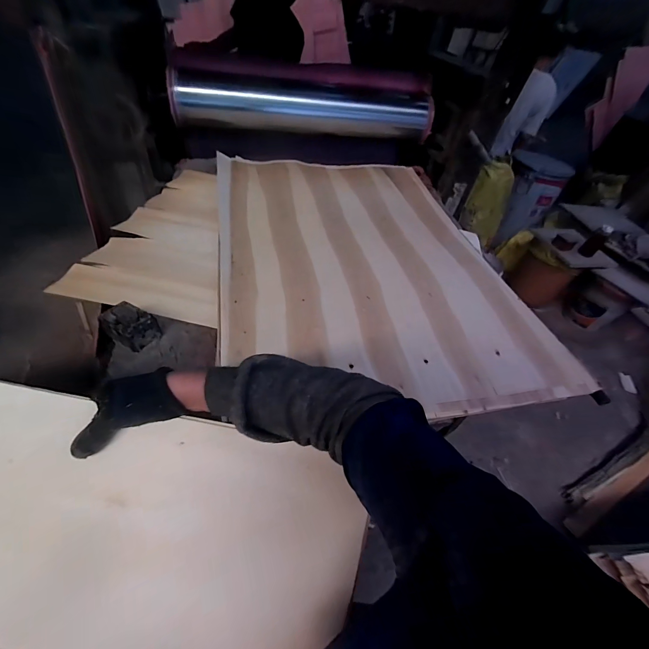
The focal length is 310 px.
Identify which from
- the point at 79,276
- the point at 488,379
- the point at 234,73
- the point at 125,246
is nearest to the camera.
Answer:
the point at 488,379

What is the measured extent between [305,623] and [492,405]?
54.4cm

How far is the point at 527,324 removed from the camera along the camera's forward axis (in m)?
0.912

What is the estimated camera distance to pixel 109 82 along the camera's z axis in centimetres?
105.0

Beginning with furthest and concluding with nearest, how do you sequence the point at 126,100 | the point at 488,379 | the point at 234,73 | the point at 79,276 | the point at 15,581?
the point at 234,73 → the point at 126,100 → the point at 79,276 → the point at 488,379 → the point at 15,581

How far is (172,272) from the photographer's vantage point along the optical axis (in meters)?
0.898

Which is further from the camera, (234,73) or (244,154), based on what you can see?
(234,73)

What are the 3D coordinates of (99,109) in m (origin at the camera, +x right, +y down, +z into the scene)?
(-0.793, -0.758, 1.100)

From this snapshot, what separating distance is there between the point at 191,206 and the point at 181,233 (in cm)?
17.2

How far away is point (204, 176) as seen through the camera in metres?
1.334

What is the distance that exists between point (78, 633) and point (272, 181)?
1352 mm

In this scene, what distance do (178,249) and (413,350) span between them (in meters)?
0.765

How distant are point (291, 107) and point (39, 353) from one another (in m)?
1.825

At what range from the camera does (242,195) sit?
3.937 ft

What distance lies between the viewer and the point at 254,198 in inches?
46.88

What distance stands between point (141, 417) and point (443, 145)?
1.865m

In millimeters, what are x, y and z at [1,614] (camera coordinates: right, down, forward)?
(-379, 340, 366)

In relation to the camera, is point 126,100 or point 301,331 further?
point 126,100

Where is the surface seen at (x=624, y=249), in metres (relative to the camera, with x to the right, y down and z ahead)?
(1.976, -0.495, 2.053)

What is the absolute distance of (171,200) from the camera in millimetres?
1172

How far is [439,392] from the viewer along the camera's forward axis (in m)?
0.690

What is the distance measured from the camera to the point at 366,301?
34.34 inches
